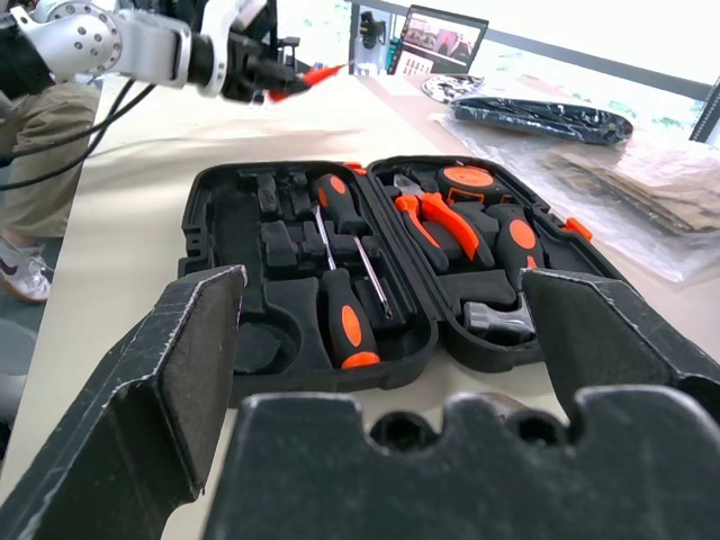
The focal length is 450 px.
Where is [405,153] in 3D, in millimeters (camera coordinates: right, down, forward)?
(58, -133, 529)

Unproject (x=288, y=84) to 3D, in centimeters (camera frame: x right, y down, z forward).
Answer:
(-7.2, -19.1, 47.2)

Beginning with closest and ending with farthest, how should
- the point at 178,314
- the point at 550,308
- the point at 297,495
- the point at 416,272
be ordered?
1. the point at 297,495
2. the point at 178,314
3. the point at 550,308
4. the point at 416,272

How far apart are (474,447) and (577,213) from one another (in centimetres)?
45.4

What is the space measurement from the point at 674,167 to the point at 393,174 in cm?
32.6

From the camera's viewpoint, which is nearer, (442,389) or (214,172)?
(442,389)

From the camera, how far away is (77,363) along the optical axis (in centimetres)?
25.0

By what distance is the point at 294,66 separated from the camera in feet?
1.634

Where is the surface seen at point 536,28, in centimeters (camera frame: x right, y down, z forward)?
(42.8, -56.9, 106.8)

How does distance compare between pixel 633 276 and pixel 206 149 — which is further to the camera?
pixel 206 149

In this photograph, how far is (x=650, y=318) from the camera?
66mm

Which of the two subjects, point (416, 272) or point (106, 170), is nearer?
point (416, 272)

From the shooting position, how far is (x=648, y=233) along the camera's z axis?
41.9 centimetres

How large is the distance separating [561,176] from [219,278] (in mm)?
502

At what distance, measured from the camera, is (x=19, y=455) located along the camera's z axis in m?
0.205

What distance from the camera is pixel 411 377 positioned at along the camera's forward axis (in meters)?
0.241

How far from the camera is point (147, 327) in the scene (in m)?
0.065

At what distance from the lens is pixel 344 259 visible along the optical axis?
31.9 centimetres

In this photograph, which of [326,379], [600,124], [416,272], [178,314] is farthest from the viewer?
[600,124]

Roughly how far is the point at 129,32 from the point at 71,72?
58 millimetres

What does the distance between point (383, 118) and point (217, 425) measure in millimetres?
597

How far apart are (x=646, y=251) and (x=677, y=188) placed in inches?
4.14

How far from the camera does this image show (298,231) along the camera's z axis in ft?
1.140
